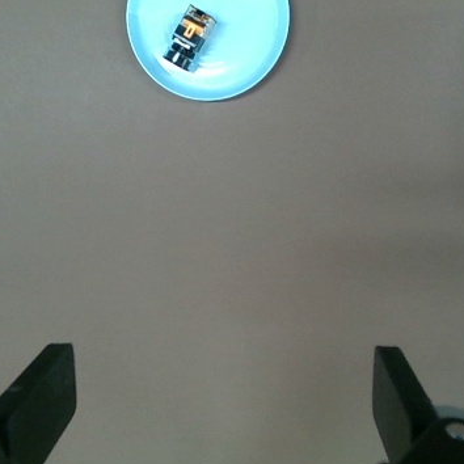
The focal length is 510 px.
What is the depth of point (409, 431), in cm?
11.5
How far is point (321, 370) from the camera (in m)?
0.635
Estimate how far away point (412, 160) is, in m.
0.593
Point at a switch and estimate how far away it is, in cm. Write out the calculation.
Position in the image: (189, 34)
Edge pixels: (173, 64), (204, 12)
Span in the image = √((204 − 173)² + (64 − 12)²) = 61 px
Physical span ≈ 6.6 cm
Depth = focal length × physical span / span in the image = 510 × 6.6 / 61 = 55.2 cm
